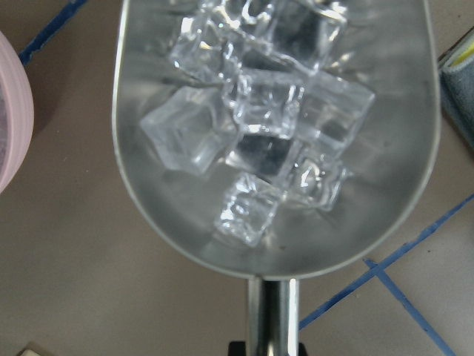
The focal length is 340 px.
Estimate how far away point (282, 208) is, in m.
0.158
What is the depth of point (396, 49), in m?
0.178
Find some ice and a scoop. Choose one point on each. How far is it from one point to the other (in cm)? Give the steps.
Ice: at (189, 129), depth ≈ 17.5 cm
Scoop: at (351, 228), depth ≈ 15.3 cm
Gap in the image plane ≈ 8.9 cm
Depth gap = 17.5 - 15.3 = 2.2 cm
Distance = √(gap in the image plane² + depth gap²) = √(8.9² + 2.2²) = 9.2 cm
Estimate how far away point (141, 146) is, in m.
0.181
